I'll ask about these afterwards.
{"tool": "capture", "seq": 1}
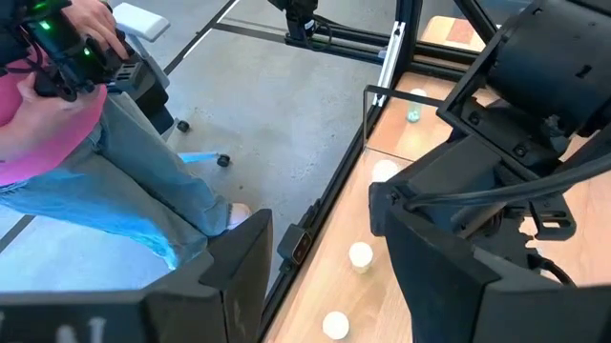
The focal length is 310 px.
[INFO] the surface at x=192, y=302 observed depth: 4.6 cm
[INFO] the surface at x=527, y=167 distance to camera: 16.8 cm
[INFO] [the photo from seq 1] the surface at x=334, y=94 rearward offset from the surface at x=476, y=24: 136.8 cm
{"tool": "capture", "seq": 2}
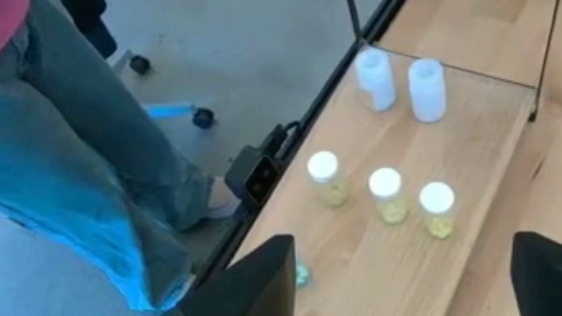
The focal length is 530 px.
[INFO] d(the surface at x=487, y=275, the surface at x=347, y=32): 155.6 cm
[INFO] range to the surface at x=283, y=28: 201.1 cm
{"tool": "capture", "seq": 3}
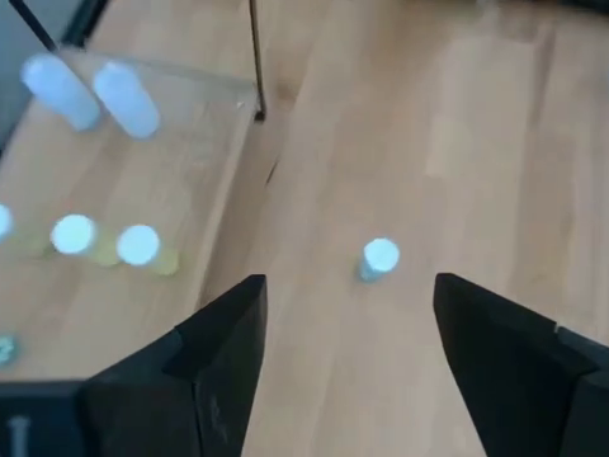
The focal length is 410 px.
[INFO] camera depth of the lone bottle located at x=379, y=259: 31.3 cm
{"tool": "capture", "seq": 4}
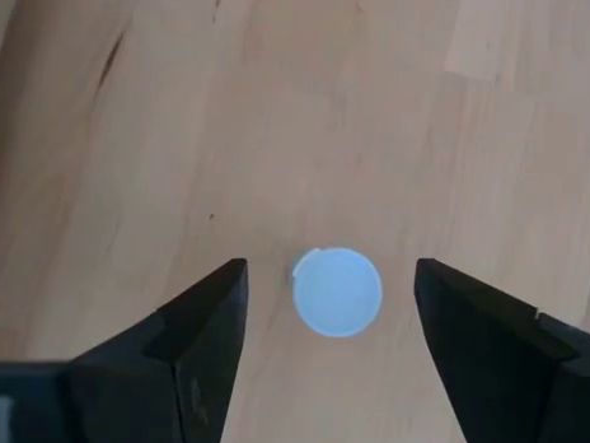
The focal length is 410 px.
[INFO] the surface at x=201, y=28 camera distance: 18.2 cm
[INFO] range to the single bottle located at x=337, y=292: 11.8 cm
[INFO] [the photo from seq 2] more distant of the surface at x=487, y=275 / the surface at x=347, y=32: the surface at x=347, y=32
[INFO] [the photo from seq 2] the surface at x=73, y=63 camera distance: 104.0 cm
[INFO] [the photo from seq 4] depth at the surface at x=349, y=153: 18.4 cm
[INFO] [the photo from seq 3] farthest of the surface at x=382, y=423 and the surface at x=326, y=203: the surface at x=326, y=203
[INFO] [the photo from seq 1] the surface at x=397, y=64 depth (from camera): 60.6 cm
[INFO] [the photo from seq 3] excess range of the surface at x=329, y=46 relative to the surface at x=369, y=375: 9.6 cm
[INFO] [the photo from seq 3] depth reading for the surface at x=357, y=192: 39.5 cm
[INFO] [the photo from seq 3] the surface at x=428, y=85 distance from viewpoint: 43.1 cm
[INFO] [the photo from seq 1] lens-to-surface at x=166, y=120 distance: 117.4 cm
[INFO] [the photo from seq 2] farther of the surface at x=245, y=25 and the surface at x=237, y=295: the surface at x=245, y=25
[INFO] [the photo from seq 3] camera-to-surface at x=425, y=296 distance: 36.7 cm
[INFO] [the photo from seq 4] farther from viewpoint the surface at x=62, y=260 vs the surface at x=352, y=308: the surface at x=62, y=260
